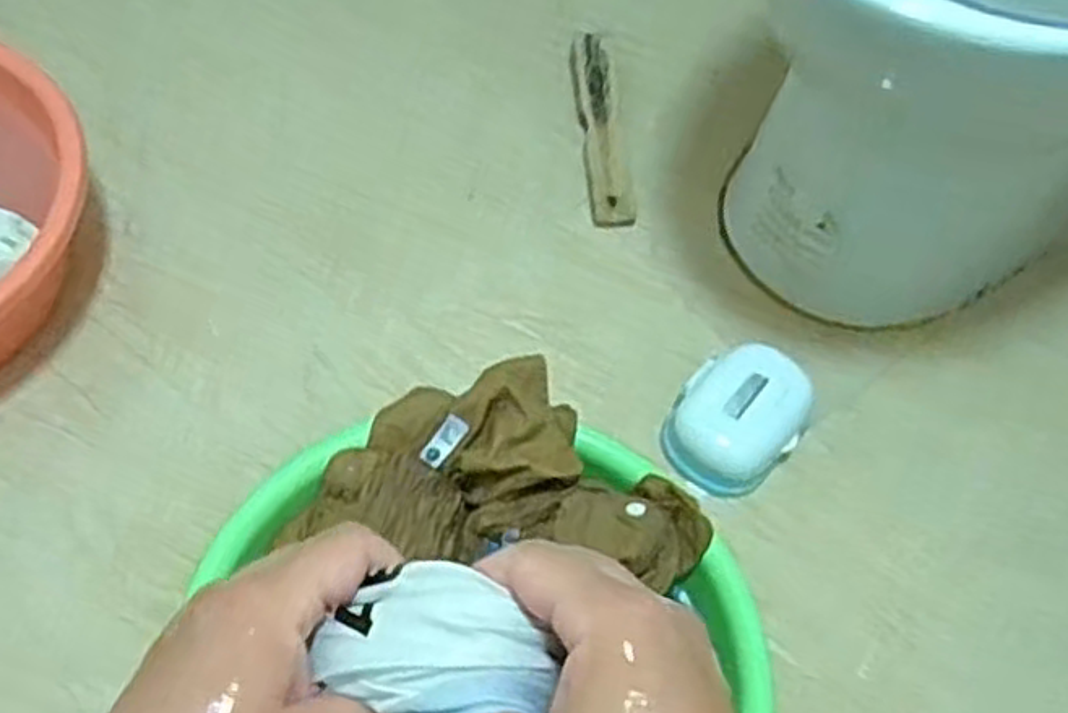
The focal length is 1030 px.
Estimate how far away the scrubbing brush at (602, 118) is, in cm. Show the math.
Edges: (583, 32), (616, 228)
Real size across the line of sight ≈ 18.8 cm
Size in the image = sqrt((616 - 583)^2 + (228 - 32)^2) = 199 px
Depth = focal length * real size / size in the image = 1030 * 18.8 / 199 = 97.3 cm
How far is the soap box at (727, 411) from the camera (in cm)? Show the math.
Edges: (795, 361), (682, 478)
Real size across the line of sight ≈ 13.3 cm
Size in the image = sqrt((795 - 682)^2 + (478 - 361)^2) = 163 px
Depth = focal length * real size / size in the image = 1030 * 13.3 / 163 = 84.0 cm
